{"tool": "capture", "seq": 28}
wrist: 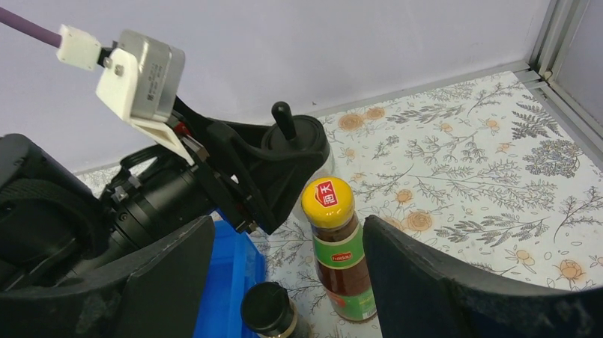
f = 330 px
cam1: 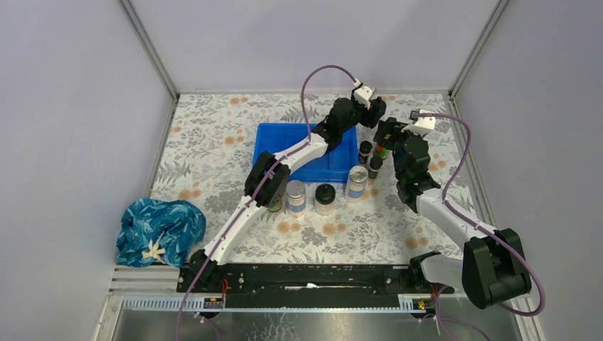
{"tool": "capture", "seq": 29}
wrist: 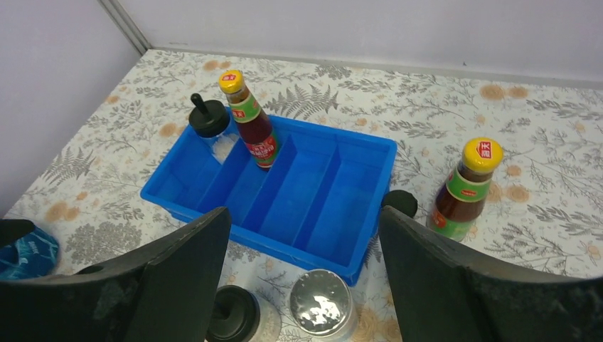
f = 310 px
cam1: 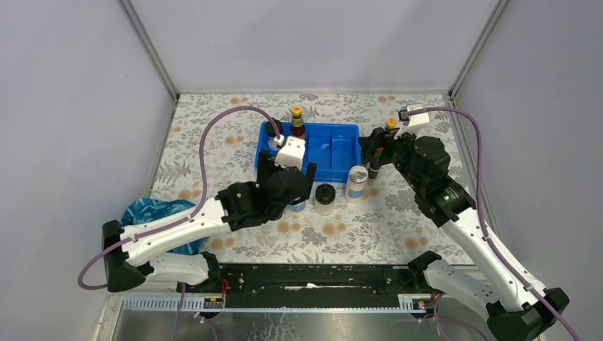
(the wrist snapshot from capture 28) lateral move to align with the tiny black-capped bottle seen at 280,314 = left by 0.6 cm
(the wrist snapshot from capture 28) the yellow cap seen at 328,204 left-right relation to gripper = right
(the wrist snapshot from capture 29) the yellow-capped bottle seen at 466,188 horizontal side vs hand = right
